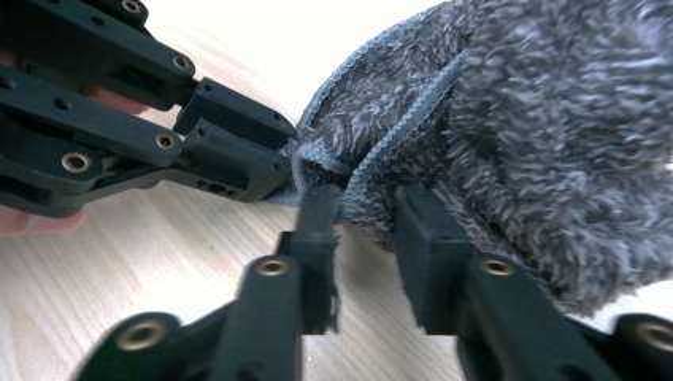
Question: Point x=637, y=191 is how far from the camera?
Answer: 3.1 inches

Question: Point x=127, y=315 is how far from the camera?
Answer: 4.9 inches

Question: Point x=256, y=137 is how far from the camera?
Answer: 5.2 inches

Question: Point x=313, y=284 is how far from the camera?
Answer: 2.9 inches

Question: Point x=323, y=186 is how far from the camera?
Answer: 4.0 inches

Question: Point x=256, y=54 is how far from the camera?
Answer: 7.1 inches

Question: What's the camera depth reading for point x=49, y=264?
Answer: 5.4 inches

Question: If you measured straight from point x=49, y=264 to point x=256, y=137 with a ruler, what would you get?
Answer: 3.9 inches

